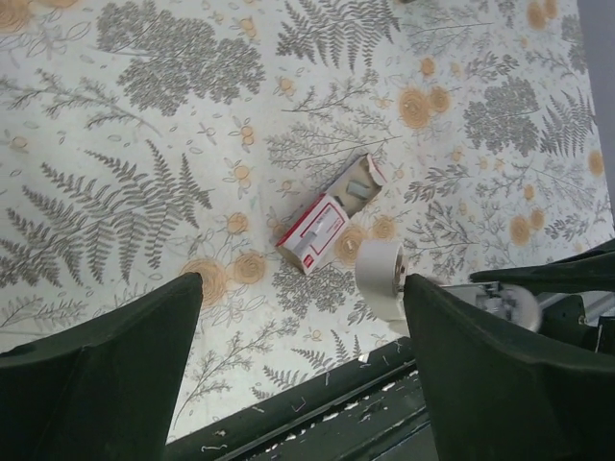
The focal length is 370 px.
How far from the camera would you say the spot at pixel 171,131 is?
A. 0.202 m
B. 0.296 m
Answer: B
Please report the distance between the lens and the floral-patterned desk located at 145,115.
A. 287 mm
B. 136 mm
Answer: A
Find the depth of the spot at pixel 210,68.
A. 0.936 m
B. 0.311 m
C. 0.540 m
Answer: B
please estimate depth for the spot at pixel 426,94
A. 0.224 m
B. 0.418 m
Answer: B
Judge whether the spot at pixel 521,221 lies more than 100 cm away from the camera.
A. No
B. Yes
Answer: A
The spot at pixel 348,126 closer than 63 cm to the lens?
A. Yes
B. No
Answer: A
